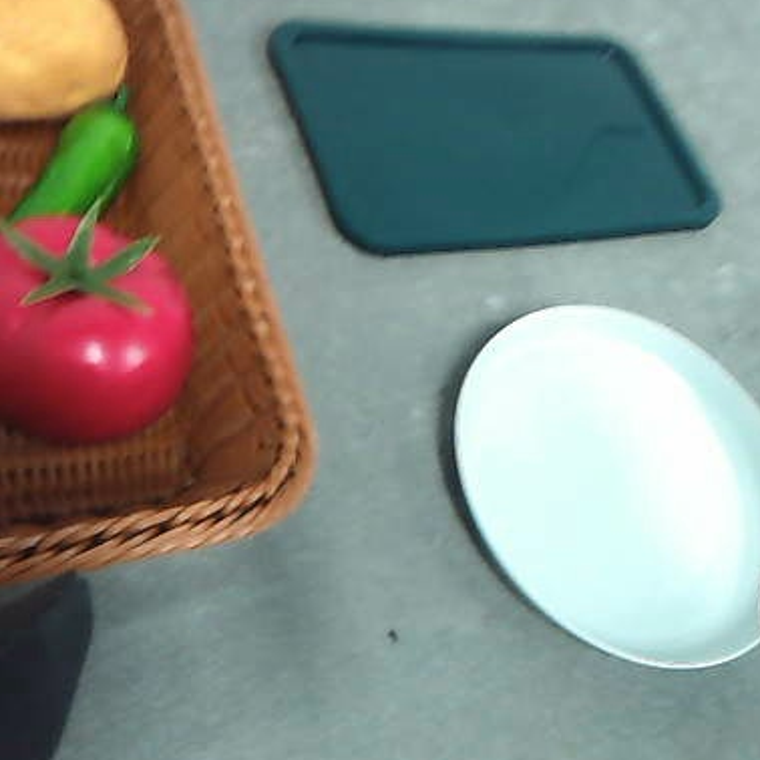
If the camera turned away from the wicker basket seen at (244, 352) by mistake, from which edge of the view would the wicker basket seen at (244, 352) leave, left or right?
left
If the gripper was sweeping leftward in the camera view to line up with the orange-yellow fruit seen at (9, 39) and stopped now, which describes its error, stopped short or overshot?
stopped short
